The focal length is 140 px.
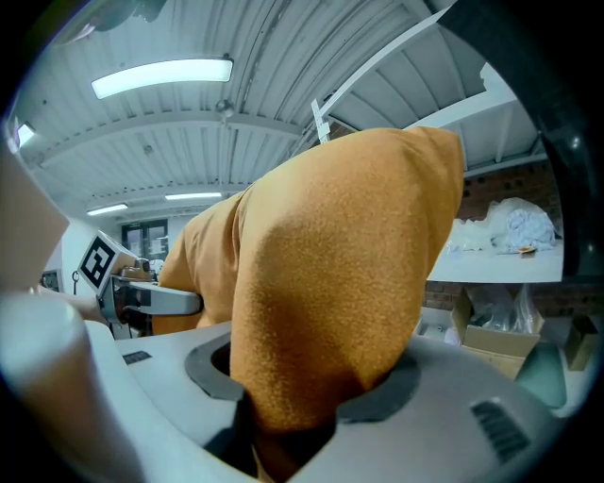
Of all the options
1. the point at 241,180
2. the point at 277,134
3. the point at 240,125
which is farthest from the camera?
the point at 241,180

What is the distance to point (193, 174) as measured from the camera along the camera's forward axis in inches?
91.89

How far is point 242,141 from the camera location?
1876 millimetres

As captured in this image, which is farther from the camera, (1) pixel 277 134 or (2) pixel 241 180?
(2) pixel 241 180

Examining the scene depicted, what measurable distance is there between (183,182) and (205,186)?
0.504 meters

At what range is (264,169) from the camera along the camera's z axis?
284.4cm

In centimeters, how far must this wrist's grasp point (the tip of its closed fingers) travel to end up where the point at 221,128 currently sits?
247.4

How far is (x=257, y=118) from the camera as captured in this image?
1437mm

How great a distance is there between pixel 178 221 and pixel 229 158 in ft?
10.365

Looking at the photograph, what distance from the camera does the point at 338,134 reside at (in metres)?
1.362

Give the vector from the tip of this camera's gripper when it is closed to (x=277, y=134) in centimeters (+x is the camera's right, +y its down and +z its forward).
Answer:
(-33.3, -157.7, 155.8)

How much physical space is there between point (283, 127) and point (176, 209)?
13.283 feet

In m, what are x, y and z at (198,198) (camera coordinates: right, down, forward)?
(-2.763, -1.234, 3.211)

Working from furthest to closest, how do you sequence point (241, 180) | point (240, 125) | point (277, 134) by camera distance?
1. point (241, 180)
2. point (277, 134)
3. point (240, 125)

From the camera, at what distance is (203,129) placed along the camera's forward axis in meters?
1.420

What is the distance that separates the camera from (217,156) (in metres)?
2.070

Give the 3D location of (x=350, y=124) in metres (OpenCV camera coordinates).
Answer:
(0.313, -0.785, 0.745)

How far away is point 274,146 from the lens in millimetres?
2181

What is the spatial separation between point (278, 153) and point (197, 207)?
126.90 inches

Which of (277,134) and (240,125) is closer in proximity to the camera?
(240,125)

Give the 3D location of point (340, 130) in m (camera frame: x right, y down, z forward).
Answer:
(0.422, -1.287, 1.328)

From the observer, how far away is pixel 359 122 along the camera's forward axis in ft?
2.359

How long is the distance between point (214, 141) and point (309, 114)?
1462 mm

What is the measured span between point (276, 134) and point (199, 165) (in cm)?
165.3
